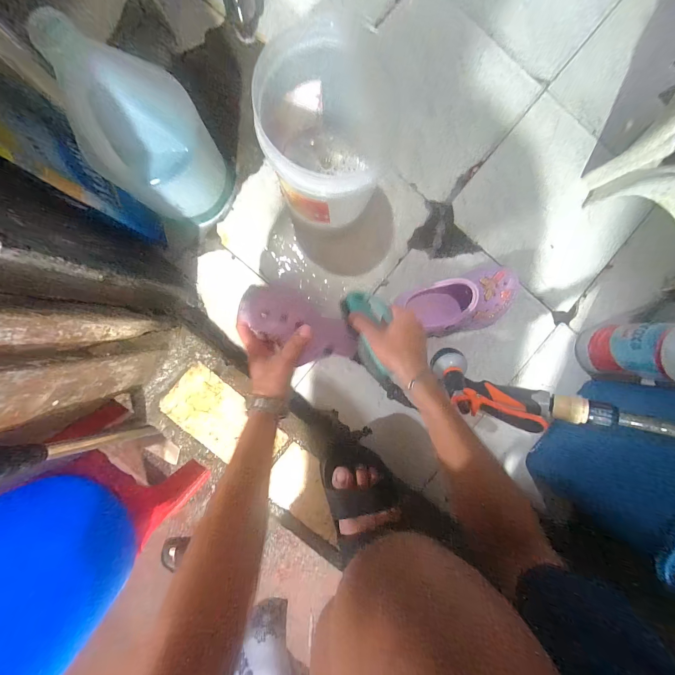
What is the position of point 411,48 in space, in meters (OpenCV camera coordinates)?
(0.126, -0.493, 0.509)

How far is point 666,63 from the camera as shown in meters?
0.543

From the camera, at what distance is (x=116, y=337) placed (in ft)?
1.135

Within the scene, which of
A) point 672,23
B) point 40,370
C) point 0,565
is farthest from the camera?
point 672,23

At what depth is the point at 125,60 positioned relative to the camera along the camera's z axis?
28.8 centimetres

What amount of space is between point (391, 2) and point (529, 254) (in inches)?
19.93

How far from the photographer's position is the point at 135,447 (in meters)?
0.985

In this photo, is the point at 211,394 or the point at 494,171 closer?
the point at 211,394

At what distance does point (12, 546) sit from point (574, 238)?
1100 mm

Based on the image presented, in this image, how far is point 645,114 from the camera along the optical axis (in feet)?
1.790

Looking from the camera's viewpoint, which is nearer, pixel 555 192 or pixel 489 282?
pixel 489 282

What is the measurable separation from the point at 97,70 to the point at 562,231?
0.692 meters

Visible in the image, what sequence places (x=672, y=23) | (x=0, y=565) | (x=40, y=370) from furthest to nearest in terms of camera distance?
(x=672, y=23), (x=0, y=565), (x=40, y=370)

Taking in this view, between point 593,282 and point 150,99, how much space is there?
0.735 metres

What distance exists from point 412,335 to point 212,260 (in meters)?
0.368

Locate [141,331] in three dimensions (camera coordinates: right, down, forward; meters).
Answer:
(-0.255, -0.008, 0.389)

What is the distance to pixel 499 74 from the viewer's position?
0.538 metres

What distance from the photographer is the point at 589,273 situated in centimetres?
55.8

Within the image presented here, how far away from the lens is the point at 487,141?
545 millimetres

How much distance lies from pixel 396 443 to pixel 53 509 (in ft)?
2.061

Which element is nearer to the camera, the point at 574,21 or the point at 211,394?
the point at 211,394

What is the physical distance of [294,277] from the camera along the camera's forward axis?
543 millimetres

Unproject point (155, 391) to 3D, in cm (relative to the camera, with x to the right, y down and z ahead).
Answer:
(-29.7, 8.7, 48.7)
